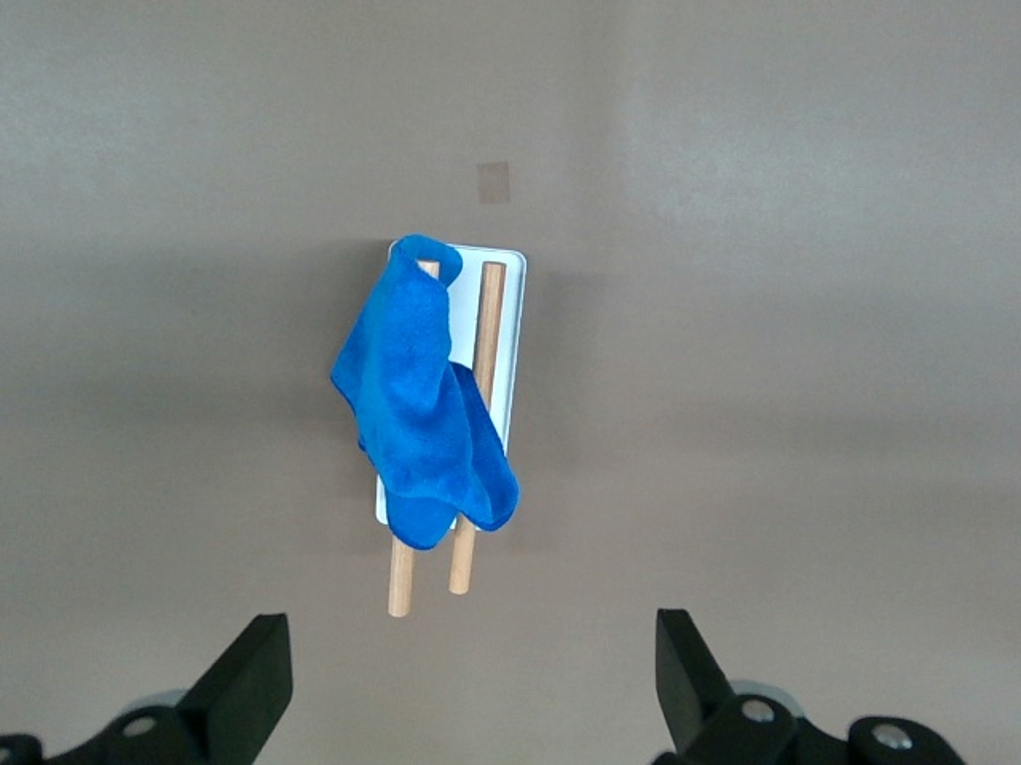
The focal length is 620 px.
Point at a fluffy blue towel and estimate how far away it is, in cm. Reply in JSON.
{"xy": [426, 434], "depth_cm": 36.7}
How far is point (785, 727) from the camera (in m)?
0.100
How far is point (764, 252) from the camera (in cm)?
50.3
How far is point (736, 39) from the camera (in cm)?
45.7
